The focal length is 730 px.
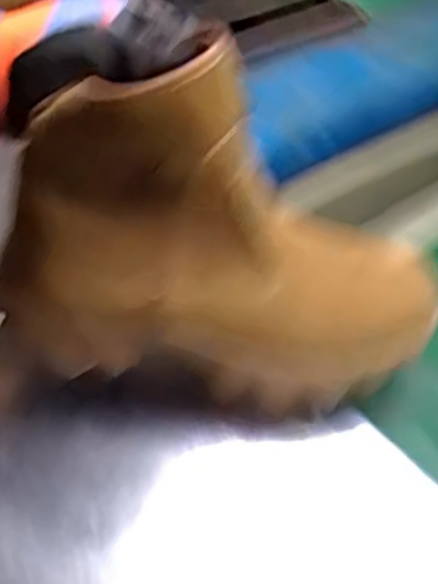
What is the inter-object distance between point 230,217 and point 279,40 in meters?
0.648

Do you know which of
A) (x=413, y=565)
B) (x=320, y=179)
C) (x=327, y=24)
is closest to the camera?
(x=413, y=565)

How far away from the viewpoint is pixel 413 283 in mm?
451

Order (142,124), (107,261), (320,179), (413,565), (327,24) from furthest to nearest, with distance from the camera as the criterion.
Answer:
(327,24) → (320,179) → (413,565) → (107,261) → (142,124)

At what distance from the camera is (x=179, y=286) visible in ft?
1.268

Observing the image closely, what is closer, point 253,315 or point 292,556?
point 253,315

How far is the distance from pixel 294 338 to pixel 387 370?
0.203 ft

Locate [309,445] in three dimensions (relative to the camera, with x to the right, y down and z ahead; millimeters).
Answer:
(56, 96, 456)

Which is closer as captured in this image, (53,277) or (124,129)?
(124,129)

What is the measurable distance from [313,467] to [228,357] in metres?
0.102

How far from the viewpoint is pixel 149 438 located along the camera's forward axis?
1.499ft

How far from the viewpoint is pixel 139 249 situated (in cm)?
37.8

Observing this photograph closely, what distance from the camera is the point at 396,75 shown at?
0.832 m

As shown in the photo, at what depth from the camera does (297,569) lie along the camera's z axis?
0.439 meters

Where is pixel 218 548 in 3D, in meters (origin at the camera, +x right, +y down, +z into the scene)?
(-0.001, 0.159, 0.446)

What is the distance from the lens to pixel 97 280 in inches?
15.25

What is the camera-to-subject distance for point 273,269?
0.393 metres

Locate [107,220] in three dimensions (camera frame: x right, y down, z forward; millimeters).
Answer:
(-57, -36, 373)

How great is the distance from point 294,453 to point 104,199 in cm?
20.2

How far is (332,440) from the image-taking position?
45.2cm

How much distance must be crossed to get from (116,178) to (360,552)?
0.260 metres

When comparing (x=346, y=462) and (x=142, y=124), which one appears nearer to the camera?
(x=142, y=124)

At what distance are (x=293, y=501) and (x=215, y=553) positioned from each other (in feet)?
0.188
